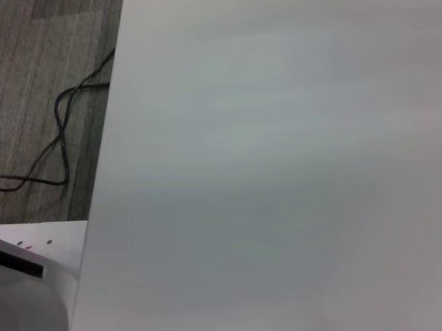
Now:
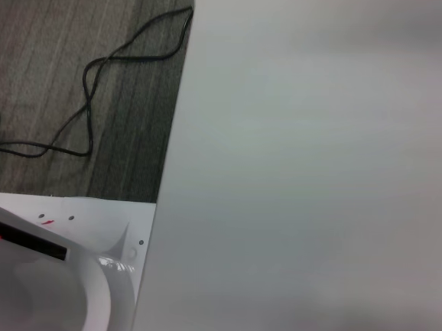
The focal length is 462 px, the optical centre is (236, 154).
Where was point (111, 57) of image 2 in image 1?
[80, 86]
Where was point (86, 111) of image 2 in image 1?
[60, 141]
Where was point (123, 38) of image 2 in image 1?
[91, 67]
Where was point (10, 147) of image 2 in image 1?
out of view
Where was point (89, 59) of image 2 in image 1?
[60, 90]
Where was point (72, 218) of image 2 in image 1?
[50, 242]
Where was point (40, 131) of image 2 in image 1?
[15, 165]
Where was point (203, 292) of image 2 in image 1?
[140, 245]
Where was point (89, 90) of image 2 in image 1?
[62, 120]
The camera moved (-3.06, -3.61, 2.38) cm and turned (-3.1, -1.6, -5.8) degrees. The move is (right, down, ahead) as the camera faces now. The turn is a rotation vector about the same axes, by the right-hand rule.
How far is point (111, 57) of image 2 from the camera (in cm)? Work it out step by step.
Same point in image 1: (80, 86)
Lens distortion: small
Without the rotation = (80, 86) rotated by (3.1, 1.6, 5.8) degrees = (102, 46)
Shift in y = 46 - 57 = -11 px
Pixels from centre = 46 - 154 = -108 px
Depth = (focal length * move down - pixels from centre * move ahead) / shift = (462 * (-3.61) - (-108) * 2.38) / (-11) = (-1667.82 - (-257.04)) / (-11) = -1410.78 / (-11) = 128.3 cm
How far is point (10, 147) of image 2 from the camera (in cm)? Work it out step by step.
Same point in image 1: out of view, so can't triangulate
Depth by eye ~ 122.6 cm
